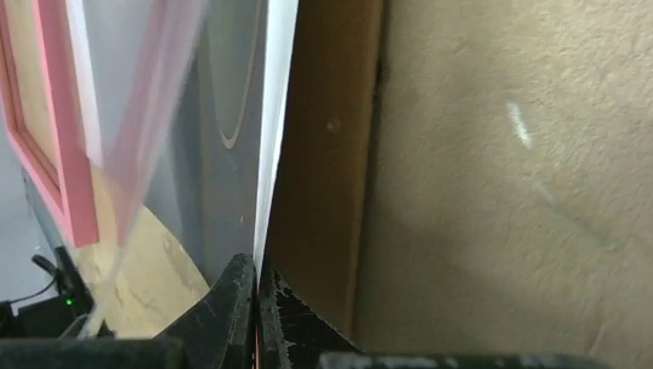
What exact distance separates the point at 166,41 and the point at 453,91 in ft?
0.484

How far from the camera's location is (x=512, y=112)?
0.106m

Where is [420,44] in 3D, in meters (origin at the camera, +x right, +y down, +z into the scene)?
(0.020, -0.031, 0.119)

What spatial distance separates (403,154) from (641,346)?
0.196 ft

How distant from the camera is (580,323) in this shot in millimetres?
105

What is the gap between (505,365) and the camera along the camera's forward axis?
3.5 cm

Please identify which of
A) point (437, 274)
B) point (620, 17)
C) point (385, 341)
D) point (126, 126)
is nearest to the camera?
point (620, 17)

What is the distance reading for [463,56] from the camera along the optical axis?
111 mm

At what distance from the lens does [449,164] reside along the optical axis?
12.0 centimetres

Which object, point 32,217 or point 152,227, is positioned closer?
point 152,227

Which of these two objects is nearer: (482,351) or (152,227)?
(482,351)

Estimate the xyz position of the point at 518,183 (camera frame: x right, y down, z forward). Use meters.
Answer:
(0.037, 0.000, 0.108)

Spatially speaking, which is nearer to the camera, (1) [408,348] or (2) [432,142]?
(2) [432,142]

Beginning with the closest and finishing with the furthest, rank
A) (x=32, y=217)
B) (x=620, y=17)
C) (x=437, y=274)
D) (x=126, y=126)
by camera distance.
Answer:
(x=620, y=17), (x=437, y=274), (x=126, y=126), (x=32, y=217)

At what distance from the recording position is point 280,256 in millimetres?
178

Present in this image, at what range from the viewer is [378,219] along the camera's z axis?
14.3 cm

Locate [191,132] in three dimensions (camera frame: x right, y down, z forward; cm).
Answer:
(-5.8, -2.2, 21.9)

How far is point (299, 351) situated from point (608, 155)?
6.1 centimetres

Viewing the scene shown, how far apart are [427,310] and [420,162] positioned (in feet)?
0.124

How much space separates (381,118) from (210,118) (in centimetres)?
8.9

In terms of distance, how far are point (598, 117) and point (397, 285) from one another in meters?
0.067

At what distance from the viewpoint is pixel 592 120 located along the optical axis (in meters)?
0.094

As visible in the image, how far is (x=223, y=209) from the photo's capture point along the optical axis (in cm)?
20.8
